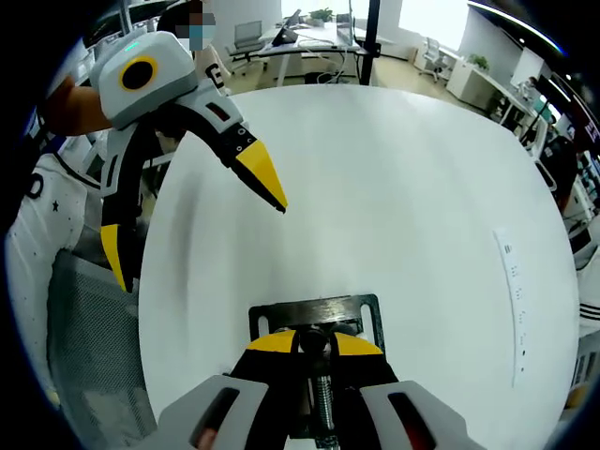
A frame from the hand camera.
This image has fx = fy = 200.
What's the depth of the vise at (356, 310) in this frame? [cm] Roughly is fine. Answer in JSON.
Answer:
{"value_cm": 16}
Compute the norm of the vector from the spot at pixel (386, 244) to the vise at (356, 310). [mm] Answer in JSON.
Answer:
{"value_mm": 103}
